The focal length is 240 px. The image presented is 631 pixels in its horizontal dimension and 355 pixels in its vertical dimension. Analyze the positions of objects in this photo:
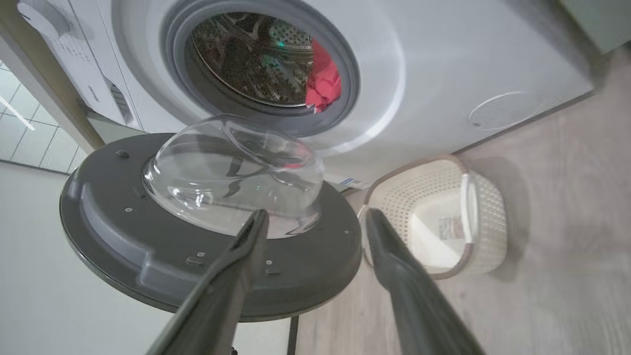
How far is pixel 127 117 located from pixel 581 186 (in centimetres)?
94.1

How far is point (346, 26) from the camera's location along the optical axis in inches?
13.32

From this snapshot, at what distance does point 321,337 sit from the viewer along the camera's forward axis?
3.456 feet

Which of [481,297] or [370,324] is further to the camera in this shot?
[370,324]

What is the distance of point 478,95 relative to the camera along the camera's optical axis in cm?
41.0

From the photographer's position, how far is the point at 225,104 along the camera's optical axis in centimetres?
55.7

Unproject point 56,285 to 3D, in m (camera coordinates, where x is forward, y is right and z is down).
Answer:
(0.857, -0.981, 0.326)

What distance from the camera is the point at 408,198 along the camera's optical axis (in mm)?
691

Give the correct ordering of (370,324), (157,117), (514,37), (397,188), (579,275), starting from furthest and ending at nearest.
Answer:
(370,324), (397,188), (157,117), (579,275), (514,37)

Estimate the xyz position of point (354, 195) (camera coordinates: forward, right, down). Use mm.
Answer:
(1056, 166, -16)

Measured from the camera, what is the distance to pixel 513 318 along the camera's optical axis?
1.419 ft

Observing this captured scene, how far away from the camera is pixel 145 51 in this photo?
1.303ft

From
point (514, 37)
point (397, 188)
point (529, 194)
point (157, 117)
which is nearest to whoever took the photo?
point (514, 37)

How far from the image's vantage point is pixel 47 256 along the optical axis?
0.877 m

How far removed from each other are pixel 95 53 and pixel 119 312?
36.85 inches

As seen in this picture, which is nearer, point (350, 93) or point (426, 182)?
point (350, 93)

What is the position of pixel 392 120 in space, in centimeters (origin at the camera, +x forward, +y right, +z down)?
(49.8, 15.7, -16.2)

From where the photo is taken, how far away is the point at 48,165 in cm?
96.8

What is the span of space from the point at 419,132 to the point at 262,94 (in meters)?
0.412

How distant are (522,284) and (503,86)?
35.6 cm

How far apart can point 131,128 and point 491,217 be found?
85.0 cm

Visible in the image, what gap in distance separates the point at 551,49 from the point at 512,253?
354 millimetres

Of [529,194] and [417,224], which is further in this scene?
[417,224]
